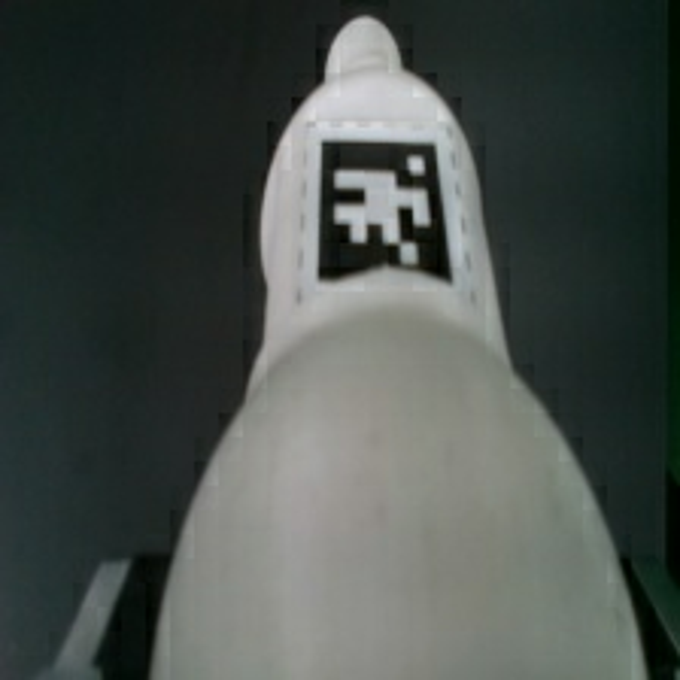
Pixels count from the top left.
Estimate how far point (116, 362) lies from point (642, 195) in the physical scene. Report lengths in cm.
~27.0 cm
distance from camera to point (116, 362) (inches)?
About 7.6 in from the camera.
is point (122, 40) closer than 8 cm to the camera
No
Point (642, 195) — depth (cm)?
Close to 26.5 cm.
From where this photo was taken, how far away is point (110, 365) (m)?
0.193 m, roughly.
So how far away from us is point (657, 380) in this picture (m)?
0.263 m from the camera.
